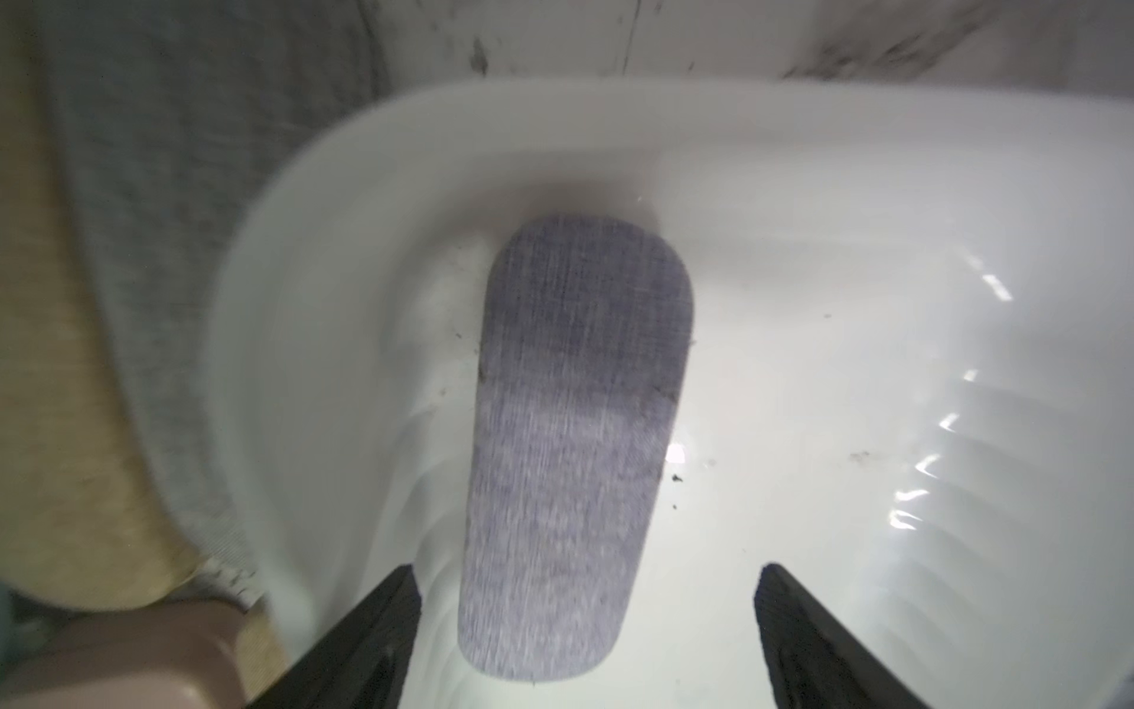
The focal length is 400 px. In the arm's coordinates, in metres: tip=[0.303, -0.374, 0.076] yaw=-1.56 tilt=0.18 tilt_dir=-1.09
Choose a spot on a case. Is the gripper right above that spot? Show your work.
Case: at (577, 441)
Where the gripper would land: (565, 512)
Error right in the image ≈ 0.004 m
Error up in the image ≈ 0.023 m
Image right, in the arm's axes = (cos(yaw), sin(yaw)) = (cos(-1.56), sin(-1.56)) = (0.011, -1.000)
Image up, in the arm's axes = (-sin(yaw), cos(yaw)) = (1.000, 0.011)
Move = error right · image right + error up · image up = 0.004 · (0.011, -1.000) + 0.023 · (1.000, 0.011) = (0.023, -0.004) m
Target = tip + move = (0.303, -0.374) + (0.023, -0.004) = (0.326, -0.378) m
Length of the move = √(0.023² + (-0.004)²) = 0.023 m
Lined up (within 0.02 m)? 0.023 ≥ 0.02, so no
